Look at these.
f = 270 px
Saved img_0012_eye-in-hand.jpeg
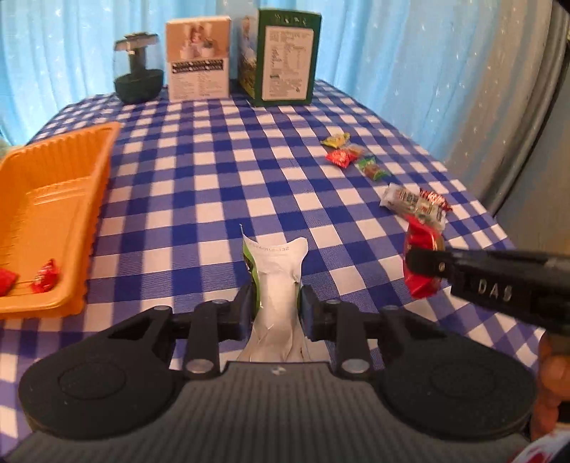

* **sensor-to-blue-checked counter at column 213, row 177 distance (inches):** 12.7
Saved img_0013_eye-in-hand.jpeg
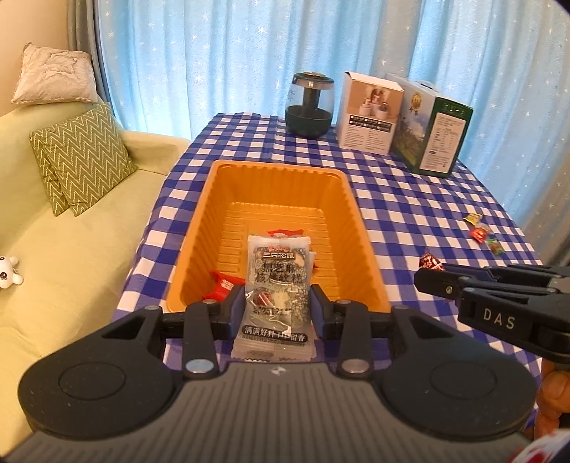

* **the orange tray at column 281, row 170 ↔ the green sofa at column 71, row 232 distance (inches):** 34.2
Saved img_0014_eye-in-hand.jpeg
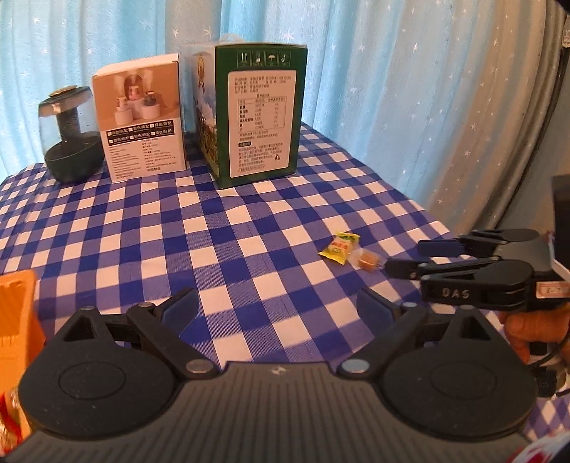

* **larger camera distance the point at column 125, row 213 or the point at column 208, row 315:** point at column 125, row 213
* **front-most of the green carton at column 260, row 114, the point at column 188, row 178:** green carton at column 260, row 114
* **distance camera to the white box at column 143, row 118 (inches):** 13.3
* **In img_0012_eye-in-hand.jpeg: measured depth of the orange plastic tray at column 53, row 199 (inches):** 10.6
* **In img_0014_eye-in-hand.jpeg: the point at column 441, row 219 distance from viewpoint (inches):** 41.7
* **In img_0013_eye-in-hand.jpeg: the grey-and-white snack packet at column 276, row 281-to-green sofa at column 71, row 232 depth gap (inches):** 24.7
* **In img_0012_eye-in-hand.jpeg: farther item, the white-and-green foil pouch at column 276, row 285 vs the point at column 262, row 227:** point at column 262, row 227
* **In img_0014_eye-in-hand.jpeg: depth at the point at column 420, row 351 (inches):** 2.4
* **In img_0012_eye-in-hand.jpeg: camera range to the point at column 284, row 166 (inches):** 13.8
